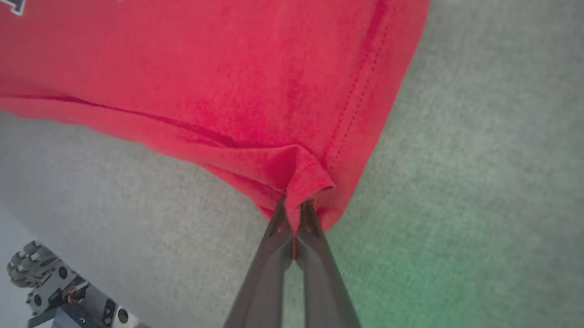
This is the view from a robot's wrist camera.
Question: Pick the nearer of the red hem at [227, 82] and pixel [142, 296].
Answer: red hem at [227, 82]

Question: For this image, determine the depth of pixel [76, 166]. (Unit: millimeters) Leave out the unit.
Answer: 125

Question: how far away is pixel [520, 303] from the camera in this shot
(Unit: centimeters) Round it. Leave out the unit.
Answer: 8

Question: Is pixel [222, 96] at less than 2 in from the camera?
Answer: nope

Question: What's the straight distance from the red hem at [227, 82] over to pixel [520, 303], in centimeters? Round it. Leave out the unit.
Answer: 14

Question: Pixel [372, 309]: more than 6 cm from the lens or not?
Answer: yep

